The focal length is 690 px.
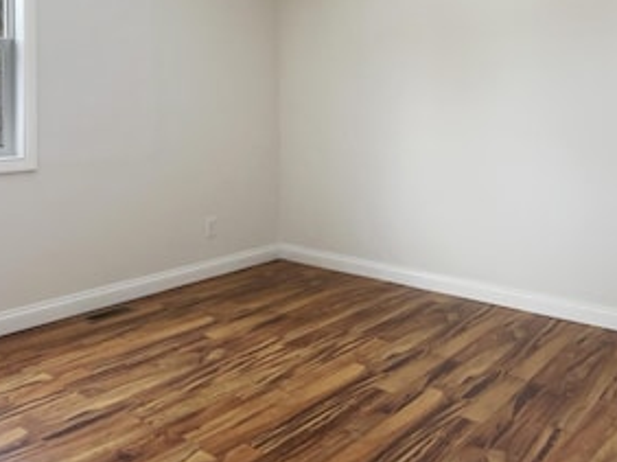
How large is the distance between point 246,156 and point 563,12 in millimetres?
2431

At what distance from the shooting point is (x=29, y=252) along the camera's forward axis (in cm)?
401

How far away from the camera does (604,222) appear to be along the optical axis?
3772 mm

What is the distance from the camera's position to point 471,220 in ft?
14.4

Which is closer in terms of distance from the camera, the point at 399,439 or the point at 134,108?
the point at 399,439

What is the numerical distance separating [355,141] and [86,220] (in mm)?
1875

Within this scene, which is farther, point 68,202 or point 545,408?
point 68,202

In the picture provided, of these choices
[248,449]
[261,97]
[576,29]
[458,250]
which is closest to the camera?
[248,449]

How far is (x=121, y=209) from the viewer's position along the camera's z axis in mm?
4436

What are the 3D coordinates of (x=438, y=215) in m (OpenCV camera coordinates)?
(0.88, -0.10, 4.56)

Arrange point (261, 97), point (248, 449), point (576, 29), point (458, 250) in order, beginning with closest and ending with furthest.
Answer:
point (248, 449) < point (576, 29) < point (458, 250) < point (261, 97)

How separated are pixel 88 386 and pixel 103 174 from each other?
5.06 ft

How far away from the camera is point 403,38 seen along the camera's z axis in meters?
4.62

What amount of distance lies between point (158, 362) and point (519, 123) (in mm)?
2462

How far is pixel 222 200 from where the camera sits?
5070 millimetres

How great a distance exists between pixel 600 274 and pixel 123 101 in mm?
3008

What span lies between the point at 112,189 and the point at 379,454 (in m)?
2.59

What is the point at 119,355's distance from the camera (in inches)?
140

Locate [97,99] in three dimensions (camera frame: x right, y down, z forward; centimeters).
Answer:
(-120, -76, 423)

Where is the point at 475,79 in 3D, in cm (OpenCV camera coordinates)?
(106, -94, 428)

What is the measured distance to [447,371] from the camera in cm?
326

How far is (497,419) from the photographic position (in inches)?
107

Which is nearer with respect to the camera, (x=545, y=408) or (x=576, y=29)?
(x=545, y=408)
